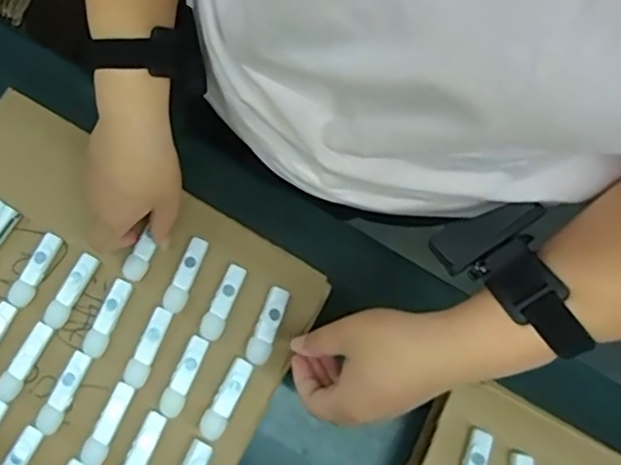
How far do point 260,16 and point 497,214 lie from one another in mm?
237

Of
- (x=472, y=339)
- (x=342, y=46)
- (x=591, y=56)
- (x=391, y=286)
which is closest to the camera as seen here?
(x=591, y=56)

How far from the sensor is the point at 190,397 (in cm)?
50.1

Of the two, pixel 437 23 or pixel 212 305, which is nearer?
pixel 437 23

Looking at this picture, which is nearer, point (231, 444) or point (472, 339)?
point (472, 339)

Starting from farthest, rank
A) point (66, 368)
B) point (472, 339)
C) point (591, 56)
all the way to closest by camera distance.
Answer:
1. point (66, 368)
2. point (472, 339)
3. point (591, 56)

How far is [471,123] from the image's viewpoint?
26.1cm

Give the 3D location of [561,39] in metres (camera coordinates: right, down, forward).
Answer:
(0.081, -0.065, 0.213)

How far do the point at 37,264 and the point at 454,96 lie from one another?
0.38 m

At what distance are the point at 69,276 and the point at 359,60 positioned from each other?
33.6 cm

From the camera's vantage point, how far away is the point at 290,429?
0.59 meters

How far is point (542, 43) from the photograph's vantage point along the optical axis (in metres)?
0.22

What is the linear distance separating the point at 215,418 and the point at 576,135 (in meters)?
0.36

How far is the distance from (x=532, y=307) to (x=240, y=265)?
0.23 m

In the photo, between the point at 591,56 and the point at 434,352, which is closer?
the point at 591,56

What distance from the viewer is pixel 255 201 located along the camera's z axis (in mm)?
605

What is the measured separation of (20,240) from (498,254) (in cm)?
37.5

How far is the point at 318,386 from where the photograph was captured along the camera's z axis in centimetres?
47.6

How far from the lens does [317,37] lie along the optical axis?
26.7 centimetres

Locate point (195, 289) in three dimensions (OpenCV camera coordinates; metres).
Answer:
(-0.100, 0.048, 0.517)

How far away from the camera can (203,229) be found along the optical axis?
0.53 m

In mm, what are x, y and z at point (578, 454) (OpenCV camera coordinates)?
(214, 179, 600)

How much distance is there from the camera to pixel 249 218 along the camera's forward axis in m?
0.60
